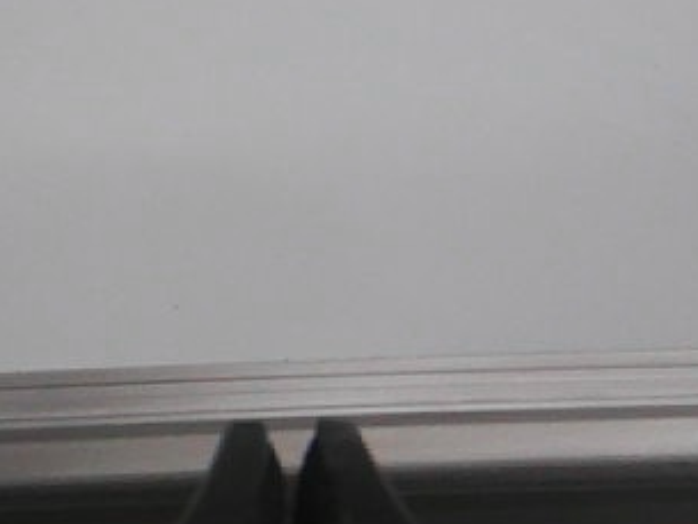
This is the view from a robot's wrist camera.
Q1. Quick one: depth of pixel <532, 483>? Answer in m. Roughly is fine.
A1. About 0.19 m.

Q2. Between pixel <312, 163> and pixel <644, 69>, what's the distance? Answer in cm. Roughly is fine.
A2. About 6 cm.

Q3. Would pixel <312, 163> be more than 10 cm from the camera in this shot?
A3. Yes.

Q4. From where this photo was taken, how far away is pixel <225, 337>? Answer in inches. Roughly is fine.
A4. About 8 in.

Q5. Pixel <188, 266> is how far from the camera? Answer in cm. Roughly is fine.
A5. About 19 cm.

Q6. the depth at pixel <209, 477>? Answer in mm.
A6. About 100 mm.

